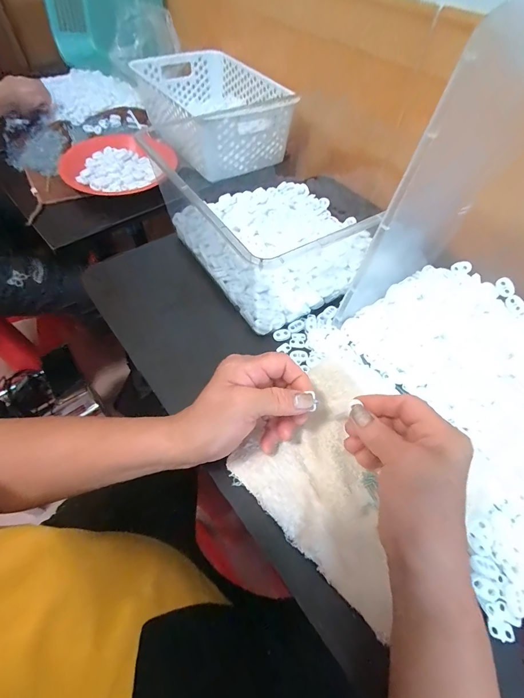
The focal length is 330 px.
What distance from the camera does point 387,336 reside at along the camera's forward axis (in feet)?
1.282

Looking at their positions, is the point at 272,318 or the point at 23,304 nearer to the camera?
the point at 272,318

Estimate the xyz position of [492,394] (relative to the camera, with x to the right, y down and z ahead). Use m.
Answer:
(0.245, 0.049, 0.346)

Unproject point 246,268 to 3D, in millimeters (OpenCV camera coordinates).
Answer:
(-20, -108, 439)

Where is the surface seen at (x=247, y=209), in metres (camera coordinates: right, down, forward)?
(-0.023, -0.224, 0.523)

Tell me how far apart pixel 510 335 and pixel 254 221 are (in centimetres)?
36.4

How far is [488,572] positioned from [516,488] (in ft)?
0.262

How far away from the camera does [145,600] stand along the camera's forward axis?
0.256 m

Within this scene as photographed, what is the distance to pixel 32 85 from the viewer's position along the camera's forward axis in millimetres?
611

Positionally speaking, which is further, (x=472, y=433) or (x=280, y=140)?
(x=280, y=140)

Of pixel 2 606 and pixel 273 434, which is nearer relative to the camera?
pixel 2 606

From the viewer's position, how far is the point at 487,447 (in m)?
0.323

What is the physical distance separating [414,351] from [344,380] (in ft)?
0.331

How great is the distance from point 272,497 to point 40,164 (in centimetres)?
67.2

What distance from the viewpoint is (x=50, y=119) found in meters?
0.676

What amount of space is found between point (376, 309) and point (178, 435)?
27.9 centimetres

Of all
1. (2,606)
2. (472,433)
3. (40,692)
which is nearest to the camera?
(40,692)

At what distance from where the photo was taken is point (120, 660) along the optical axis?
0.203 m

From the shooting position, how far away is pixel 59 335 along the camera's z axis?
0.866 meters

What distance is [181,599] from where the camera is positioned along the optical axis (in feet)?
0.946

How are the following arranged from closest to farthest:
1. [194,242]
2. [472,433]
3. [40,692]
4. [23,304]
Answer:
[40,692] < [472,433] < [194,242] < [23,304]

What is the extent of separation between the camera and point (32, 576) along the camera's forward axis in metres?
0.211

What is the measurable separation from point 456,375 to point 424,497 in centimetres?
19.5
